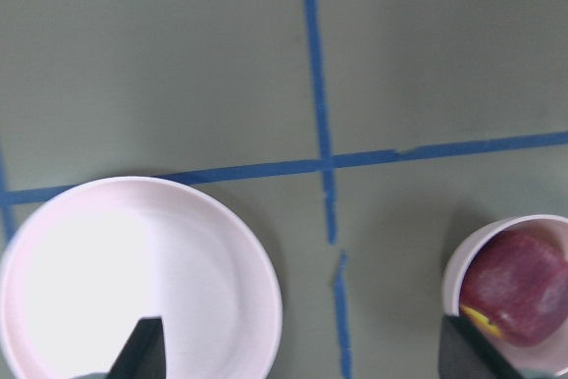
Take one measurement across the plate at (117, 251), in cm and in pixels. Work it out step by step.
True span ≈ 20.1 cm
Edge pixels: (1, 263), (279, 341)
Span in pixels = √((279 - 1)² + (341 - 263)²) = 289 px
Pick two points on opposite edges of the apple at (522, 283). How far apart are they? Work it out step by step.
True span ≈ 7.5 cm
Edge pixels: (495, 335), (544, 242)
Span in pixels = √((544 - 495)² + (335 - 242)²) = 105 px
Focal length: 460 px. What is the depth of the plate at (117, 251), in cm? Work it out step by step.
Distance from the camera = focal length × true span / span in pixels = 460 × 20.1 / 289 = 32.0 cm
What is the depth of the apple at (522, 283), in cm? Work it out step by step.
Distance from the camera = focal length × true span / span in pixels = 460 × 7.5 / 105 = 32.9 cm
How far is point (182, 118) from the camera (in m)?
0.338
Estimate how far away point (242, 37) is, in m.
0.333
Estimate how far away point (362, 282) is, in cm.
36.5
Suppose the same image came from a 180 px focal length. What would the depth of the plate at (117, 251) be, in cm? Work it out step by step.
Distance from the camera = focal length × true span / span in pixels = 180 × 20.1 / 289 = 12.5 cm
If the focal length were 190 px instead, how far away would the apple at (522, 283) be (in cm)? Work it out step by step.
Distance from the camera = focal length × true span / span in pixels = 190 × 7.5 / 105 = 13.6 cm
